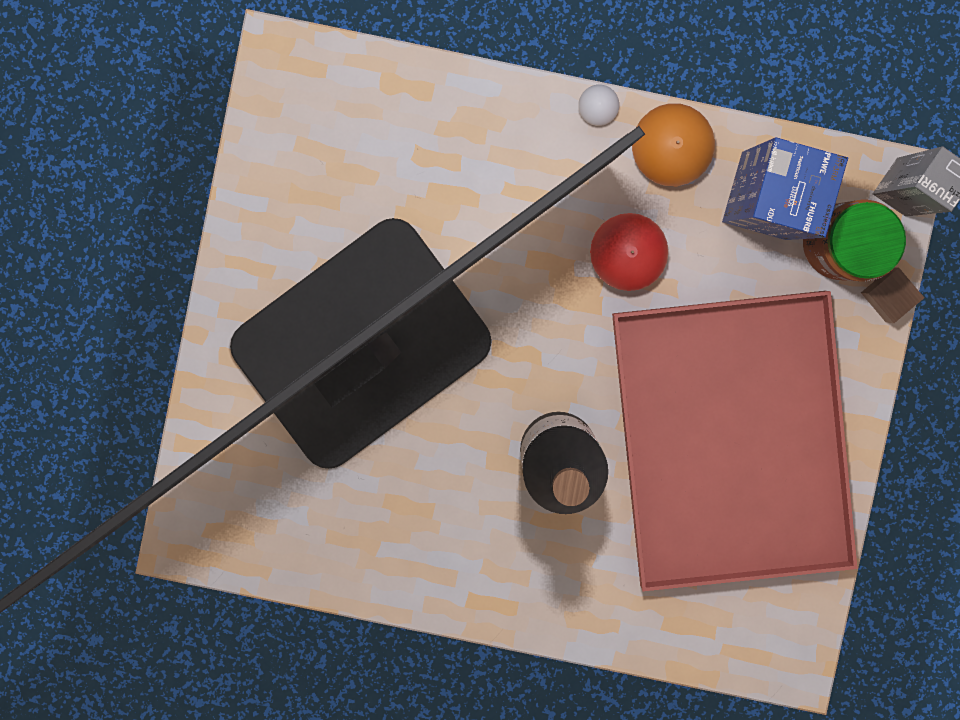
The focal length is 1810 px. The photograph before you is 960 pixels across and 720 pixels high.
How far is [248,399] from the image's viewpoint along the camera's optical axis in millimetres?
1792

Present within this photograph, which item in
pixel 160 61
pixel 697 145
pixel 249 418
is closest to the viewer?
pixel 249 418

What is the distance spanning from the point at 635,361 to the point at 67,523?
1185mm

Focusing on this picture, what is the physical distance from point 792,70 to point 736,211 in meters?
0.993

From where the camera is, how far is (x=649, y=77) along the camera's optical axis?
2617 mm

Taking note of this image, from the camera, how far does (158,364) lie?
2646 mm

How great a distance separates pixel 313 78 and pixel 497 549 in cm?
49.9

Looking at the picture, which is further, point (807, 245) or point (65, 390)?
point (65, 390)

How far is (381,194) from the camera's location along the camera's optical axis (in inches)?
70.06

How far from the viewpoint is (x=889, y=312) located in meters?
1.744

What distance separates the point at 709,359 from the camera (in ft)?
5.849

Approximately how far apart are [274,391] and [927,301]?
121.1 cm

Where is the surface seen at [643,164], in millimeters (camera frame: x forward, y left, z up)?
(1723, -156, 186)

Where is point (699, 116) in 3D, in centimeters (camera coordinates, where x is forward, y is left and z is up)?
(171.7, -20.9, 23.1)

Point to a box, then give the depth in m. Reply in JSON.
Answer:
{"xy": [785, 190], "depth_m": 1.562}

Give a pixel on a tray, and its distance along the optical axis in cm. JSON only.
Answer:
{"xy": [735, 440], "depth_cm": 178.7}

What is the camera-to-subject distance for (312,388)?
1.781 meters

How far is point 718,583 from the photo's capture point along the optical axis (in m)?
1.767

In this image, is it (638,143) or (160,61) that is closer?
(638,143)
